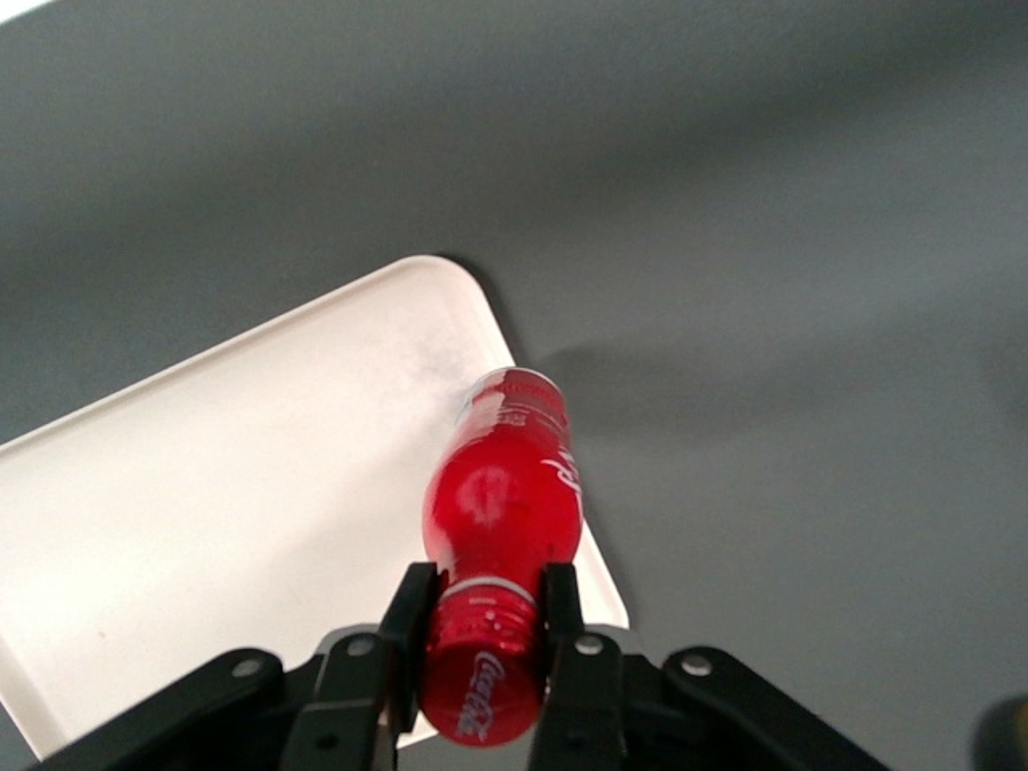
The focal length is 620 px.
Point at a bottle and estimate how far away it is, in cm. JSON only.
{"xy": [505, 493], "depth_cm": 17.5}
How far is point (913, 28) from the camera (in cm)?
30.6
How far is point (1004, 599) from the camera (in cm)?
36.7
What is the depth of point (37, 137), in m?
0.316
